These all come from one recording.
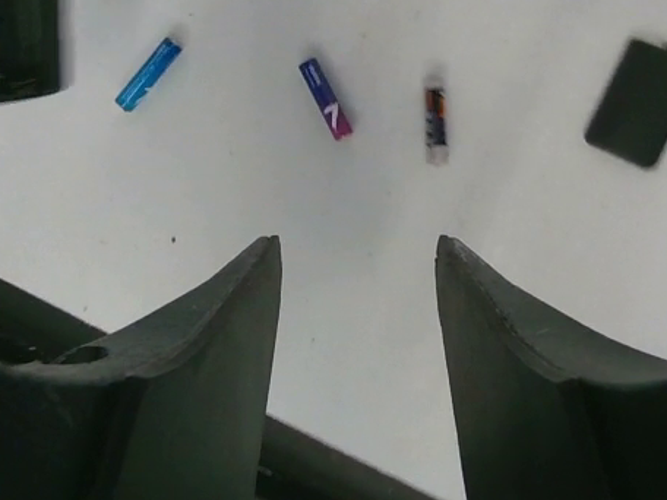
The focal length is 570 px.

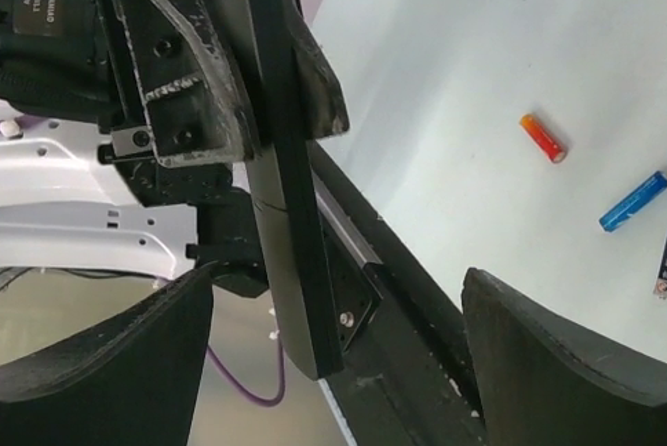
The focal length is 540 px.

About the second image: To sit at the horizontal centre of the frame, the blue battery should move left.
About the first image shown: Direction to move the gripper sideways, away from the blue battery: right.
